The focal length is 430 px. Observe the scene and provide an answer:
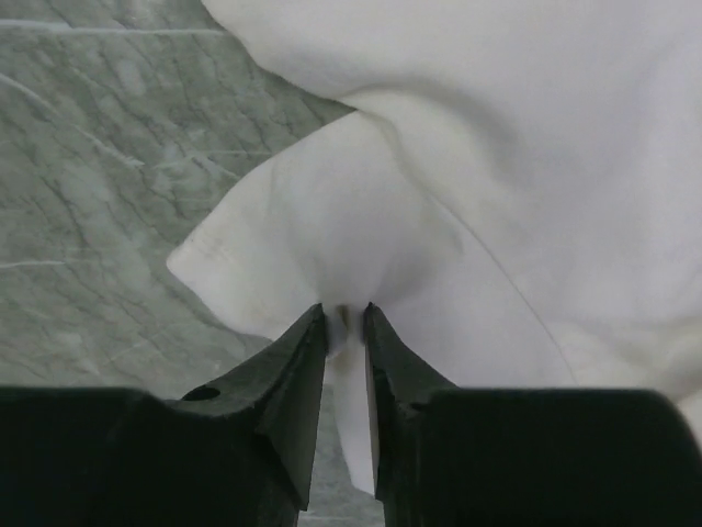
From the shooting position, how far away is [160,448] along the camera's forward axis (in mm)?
39

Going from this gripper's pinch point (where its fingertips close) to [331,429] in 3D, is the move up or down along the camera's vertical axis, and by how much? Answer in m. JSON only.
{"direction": "down", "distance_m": 0.061}

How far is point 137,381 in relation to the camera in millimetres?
182

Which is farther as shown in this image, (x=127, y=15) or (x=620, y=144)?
(x=620, y=144)

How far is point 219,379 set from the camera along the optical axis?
8.5 cm

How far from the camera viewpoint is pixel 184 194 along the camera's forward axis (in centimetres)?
14.4

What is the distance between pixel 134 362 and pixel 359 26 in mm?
153

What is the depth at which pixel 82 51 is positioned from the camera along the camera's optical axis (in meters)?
0.122

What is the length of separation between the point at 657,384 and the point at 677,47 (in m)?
0.141

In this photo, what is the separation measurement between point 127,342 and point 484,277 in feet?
0.466

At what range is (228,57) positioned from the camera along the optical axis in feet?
0.412

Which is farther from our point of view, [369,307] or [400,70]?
[369,307]

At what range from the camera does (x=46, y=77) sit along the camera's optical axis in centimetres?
12.5

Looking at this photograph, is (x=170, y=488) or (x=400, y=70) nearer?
(x=170, y=488)

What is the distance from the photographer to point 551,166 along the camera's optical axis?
14.1 centimetres

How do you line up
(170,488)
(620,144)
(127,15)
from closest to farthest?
(170,488) < (127,15) < (620,144)

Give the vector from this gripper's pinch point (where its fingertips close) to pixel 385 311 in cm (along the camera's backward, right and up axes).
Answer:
(-1.2, 1.5, 0.0)

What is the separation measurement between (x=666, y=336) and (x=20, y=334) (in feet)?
0.864

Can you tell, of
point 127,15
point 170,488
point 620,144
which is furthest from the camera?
point 620,144

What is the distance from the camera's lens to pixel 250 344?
17.6 centimetres

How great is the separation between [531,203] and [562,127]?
0.026 metres

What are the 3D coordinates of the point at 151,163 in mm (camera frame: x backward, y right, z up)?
(-138, -67, 32)

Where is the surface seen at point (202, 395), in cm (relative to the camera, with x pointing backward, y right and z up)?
(-7.4, -2.7, -2.3)

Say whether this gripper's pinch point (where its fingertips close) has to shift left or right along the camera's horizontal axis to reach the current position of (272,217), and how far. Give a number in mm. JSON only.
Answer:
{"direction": "left", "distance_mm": 24}

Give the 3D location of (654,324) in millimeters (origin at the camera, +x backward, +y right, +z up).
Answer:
(-176, 121, -26)

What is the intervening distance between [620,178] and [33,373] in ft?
0.781

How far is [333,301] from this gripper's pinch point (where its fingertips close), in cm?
1.1
